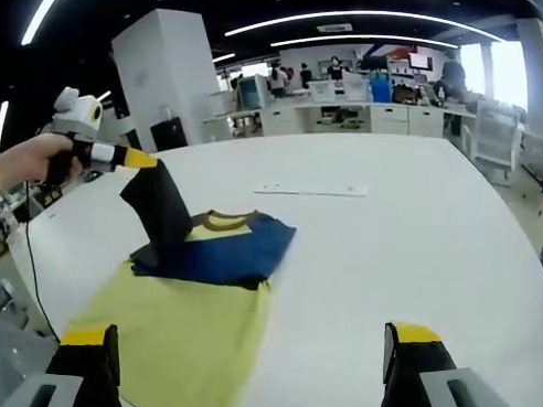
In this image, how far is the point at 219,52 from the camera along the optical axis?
5261mm

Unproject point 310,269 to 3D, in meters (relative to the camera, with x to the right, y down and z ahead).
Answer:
(0.064, 0.105, 0.360)

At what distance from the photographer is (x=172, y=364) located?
0.765 feet

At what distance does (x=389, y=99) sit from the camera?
2.013m

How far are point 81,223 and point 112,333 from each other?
93.4 centimetres

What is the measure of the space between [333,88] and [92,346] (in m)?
2.517

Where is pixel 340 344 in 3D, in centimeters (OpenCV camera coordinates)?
(8.8, 16.8, 23.8)

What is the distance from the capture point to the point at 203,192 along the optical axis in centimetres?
69.9

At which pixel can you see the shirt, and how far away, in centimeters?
[191,311], 31.2 centimeters

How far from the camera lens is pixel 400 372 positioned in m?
0.060

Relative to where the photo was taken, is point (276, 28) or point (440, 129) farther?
point (276, 28)

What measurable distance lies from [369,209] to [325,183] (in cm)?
16.5

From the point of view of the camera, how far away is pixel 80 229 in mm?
657

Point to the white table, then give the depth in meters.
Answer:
(398, 247), 0.362 meters

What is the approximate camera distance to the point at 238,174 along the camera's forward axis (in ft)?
2.539

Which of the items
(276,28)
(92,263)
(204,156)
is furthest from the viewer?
(276,28)

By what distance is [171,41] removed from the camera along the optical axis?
2.310m

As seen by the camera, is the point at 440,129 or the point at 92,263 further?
the point at 440,129

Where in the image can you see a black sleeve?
(161, 217)

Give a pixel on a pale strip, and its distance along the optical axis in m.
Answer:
[310, 191], 0.587 m

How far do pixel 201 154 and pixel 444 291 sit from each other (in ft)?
3.620
